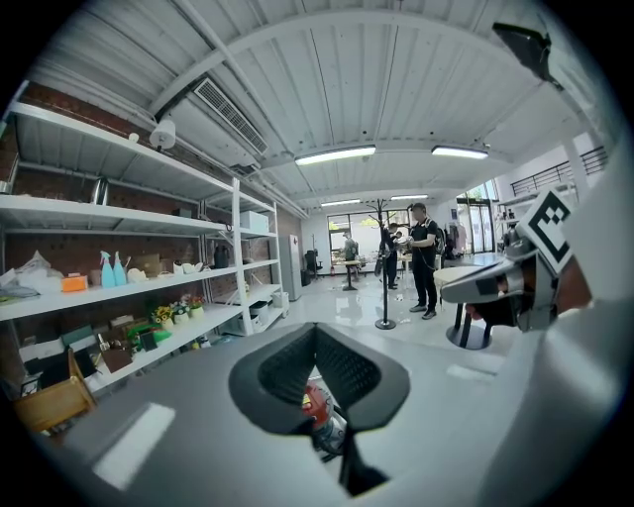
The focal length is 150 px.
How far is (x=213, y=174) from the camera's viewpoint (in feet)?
5.835

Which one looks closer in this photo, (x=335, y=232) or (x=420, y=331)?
(x=420, y=331)

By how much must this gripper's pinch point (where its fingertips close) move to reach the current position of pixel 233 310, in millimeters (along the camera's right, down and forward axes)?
(-807, 485, 1193)

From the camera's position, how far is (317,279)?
18.393ft

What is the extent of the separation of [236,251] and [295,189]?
125.11 inches

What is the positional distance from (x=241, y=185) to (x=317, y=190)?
2.262 m

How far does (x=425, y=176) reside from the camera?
318.2 centimetres

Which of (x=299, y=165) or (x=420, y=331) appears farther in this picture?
(x=299, y=165)

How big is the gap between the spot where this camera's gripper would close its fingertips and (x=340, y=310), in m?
2.660

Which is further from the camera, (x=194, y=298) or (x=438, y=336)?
(x=438, y=336)

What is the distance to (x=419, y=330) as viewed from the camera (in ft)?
5.016

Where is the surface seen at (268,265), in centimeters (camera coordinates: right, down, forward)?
(-105.0, 23.8, 329.0)

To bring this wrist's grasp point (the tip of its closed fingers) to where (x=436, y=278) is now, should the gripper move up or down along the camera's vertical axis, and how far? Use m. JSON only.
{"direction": "down", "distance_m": 0.184}

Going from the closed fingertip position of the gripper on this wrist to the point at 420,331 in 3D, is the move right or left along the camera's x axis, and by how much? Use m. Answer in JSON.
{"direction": "right", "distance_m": 1.286}

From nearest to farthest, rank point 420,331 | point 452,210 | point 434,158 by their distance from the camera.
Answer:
point 420,331, point 434,158, point 452,210

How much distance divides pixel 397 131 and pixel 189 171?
8.935ft

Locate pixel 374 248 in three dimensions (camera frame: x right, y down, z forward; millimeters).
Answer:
(2244, -278, 5390)

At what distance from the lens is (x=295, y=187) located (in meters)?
3.841

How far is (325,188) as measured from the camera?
403.2 centimetres

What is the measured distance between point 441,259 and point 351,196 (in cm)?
324.0

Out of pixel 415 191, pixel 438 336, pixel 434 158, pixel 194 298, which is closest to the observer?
pixel 194 298

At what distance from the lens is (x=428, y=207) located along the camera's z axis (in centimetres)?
508.1

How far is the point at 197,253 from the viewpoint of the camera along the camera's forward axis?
5.061 feet

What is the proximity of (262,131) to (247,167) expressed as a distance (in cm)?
67.7

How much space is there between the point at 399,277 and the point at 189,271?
5.019 m

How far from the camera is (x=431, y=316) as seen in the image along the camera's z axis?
172.2cm

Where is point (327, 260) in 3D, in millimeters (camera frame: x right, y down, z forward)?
(455, 210, 5606)
